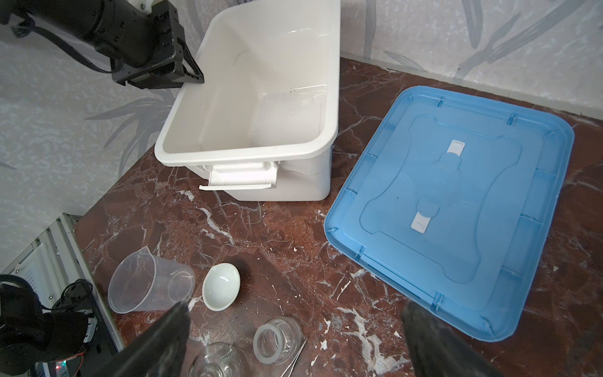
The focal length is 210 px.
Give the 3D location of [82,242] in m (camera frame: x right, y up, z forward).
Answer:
(-0.479, -0.110, 0.482)

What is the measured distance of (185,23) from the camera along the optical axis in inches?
22.01

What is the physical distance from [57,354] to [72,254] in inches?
8.81

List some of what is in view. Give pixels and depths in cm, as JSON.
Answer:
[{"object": "blue lid", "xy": [457, 201], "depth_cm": 31.3}]

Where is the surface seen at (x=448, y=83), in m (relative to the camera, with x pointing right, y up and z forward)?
(0.303, 0.195, 0.414)

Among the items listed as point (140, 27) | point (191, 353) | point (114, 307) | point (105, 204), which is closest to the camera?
point (140, 27)

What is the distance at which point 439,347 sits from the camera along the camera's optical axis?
0.229ft

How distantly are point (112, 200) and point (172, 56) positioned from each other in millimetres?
430

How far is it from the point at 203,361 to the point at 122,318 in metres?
0.188

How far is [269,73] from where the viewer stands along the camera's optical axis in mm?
488

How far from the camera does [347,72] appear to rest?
495 millimetres

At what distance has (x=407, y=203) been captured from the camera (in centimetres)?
33.0

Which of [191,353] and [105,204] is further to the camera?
[105,204]

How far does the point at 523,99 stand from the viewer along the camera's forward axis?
14.54 inches

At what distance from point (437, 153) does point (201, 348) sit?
0.475 metres

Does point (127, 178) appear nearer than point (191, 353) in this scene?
No

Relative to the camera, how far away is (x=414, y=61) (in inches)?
18.28

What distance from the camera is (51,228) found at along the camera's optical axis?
1.733ft
